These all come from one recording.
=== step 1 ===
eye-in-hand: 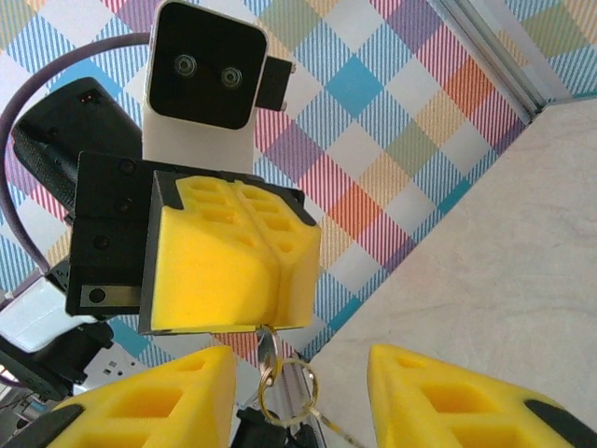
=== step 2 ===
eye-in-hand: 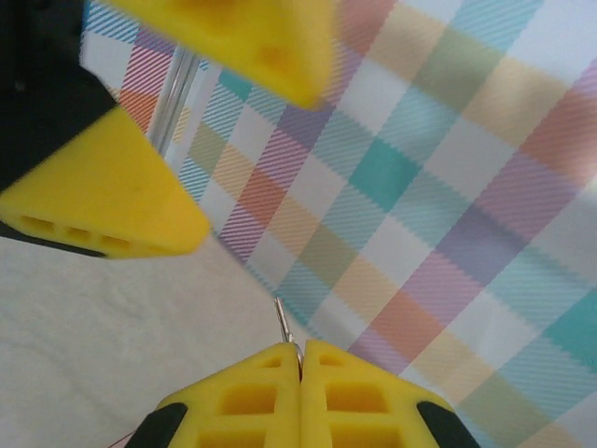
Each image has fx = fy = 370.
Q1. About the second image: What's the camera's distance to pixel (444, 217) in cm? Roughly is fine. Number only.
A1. 54

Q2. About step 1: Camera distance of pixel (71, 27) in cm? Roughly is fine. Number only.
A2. 62

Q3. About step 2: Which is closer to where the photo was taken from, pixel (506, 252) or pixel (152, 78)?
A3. pixel (506, 252)

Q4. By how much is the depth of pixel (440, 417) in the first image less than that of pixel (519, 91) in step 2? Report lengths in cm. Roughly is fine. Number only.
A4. 41

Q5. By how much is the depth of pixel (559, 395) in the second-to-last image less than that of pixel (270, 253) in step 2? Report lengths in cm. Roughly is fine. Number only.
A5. 37

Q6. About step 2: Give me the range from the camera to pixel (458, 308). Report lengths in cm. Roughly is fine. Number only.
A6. 54

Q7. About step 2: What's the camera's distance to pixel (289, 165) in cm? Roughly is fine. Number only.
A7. 67

